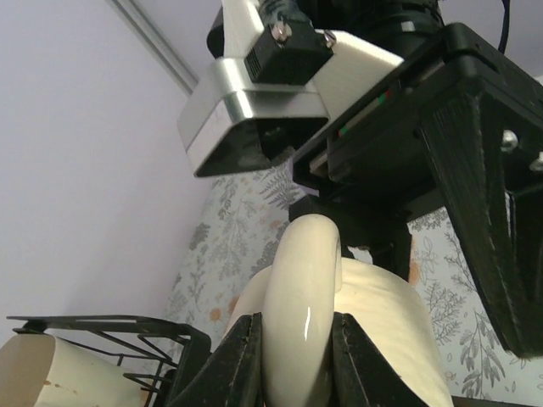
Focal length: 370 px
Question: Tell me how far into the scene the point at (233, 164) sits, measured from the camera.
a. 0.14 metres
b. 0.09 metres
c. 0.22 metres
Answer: a

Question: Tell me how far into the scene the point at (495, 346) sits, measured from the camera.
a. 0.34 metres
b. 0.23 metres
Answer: a

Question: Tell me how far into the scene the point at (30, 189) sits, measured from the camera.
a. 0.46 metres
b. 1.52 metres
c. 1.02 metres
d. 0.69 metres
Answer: a

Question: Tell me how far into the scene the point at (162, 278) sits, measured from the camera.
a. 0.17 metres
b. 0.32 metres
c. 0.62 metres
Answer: c

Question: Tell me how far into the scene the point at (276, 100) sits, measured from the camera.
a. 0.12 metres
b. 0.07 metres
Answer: a

